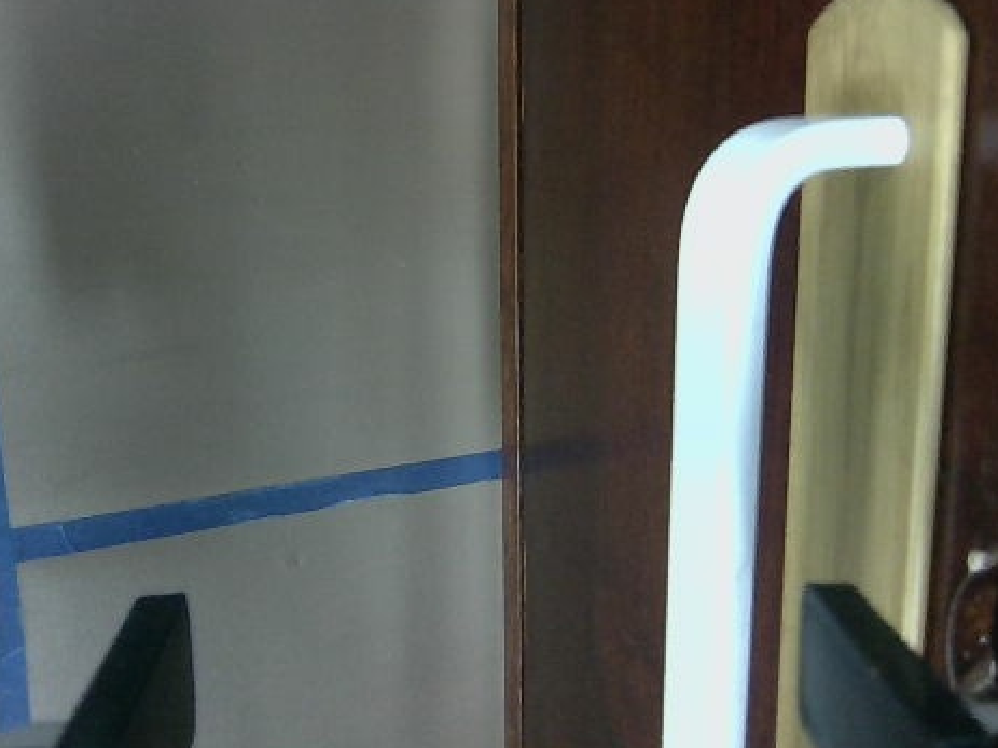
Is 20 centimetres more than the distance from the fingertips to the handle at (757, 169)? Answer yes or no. Yes
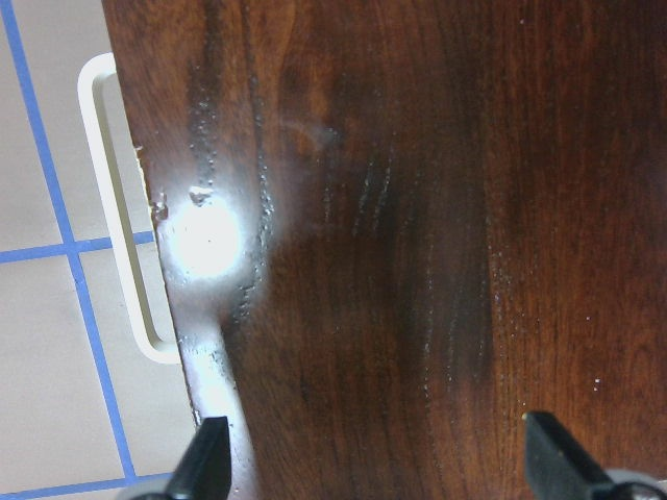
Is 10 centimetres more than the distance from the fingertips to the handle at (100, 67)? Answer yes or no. No
